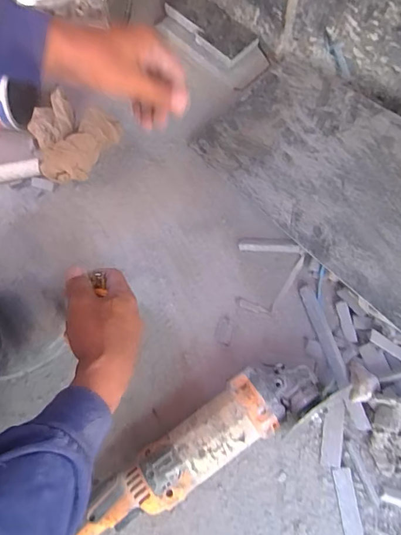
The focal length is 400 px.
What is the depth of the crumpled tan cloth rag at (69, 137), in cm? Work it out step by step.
Edge pixels: (101, 109), (43, 176)
Actual size ≈ 13.1 cm
Size in pixels = √((101 - 43)² + (176 - 109)²) = 89 px
Distance = focal length · actual size / size in pixels = 400 · 13.1 / 89 = 58.9 cm
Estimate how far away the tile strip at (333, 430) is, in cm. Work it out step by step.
Edge pixels: (335, 402), (330, 468)
Actual size ≈ 8.2 cm
Size in pixels = √((335 - 330)² + (468 - 402)²) = 66 px
Distance = focal length · actual size / size in pixels = 400 · 8.2 / 66 = 49.7 cm
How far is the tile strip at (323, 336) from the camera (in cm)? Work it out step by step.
Edge pixels: (303, 285), (345, 385)
Actual size ≈ 14.5 cm
Size in pixels = √((345 - 303)² + (385 - 285)²) = 108 px
Distance = focal length · actual size / size in pixels = 400 · 14.5 / 108 = 53.7 cm
